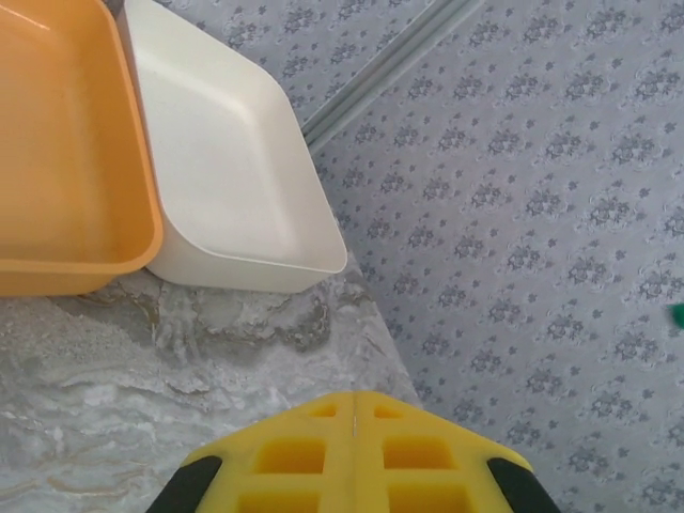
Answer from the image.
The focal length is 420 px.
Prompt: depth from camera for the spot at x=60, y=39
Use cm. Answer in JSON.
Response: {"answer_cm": 44.1}

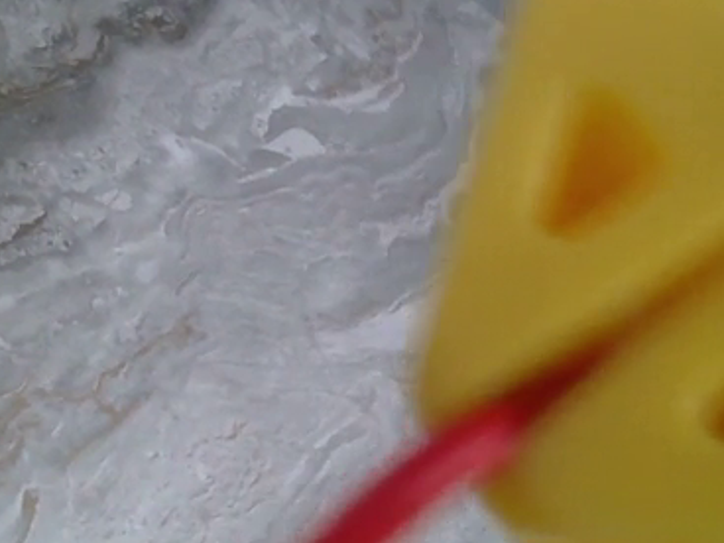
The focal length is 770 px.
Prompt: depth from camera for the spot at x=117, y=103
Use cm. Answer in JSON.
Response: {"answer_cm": 37.4}

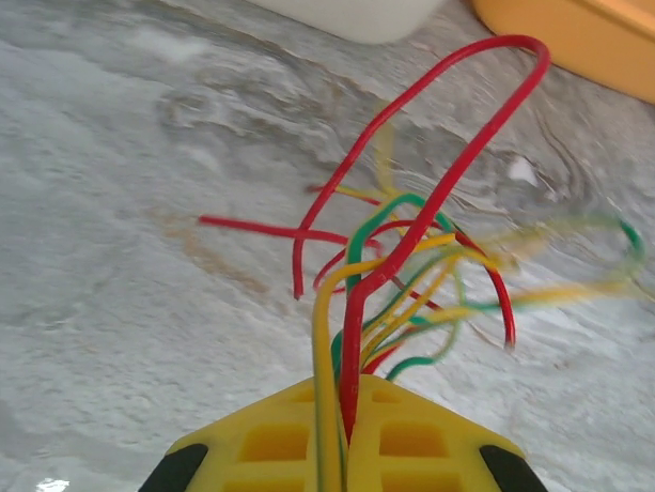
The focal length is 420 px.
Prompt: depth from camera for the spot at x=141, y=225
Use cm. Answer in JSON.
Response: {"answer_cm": 20.7}

